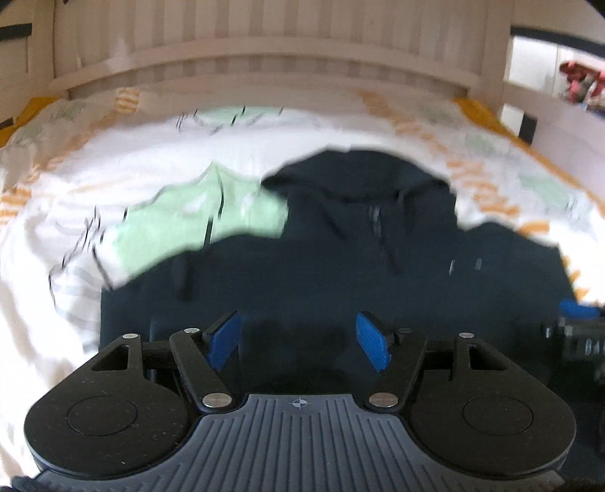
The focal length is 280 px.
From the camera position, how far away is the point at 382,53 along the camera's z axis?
0.805 meters

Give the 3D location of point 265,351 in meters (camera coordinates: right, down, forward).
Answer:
(-0.021, 0.060, 0.163)

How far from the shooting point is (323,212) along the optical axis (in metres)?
0.264

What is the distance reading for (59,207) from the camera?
0.295 meters

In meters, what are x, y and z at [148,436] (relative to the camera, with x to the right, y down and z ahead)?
(-0.032, 0.039, 0.043)

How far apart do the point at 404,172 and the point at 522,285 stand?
20.7 centimetres

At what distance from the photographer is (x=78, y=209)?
290mm

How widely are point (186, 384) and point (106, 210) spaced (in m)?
0.323

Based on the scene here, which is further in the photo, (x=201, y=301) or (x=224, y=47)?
(x=224, y=47)

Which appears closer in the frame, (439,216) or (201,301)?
(201,301)

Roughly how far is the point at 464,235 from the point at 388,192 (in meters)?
0.096

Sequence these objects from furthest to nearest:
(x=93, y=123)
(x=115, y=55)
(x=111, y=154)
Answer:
1. (x=115, y=55)
2. (x=93, y=123)
3. (x=111, y=154)

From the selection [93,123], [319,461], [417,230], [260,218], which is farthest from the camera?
[93,123]

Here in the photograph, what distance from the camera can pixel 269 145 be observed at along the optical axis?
0.412 m

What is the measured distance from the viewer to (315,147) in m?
0.424

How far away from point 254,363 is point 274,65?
997mm

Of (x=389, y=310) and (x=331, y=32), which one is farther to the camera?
(x=331, y=32)

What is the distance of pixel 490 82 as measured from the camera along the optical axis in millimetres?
813

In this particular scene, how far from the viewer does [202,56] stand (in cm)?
75.2

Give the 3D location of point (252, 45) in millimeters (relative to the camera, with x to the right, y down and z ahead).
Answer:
(-161, -702, 758)

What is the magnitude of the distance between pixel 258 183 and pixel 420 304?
0.839ft

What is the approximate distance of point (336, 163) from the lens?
1.170 feet

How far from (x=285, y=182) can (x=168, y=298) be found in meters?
0.182
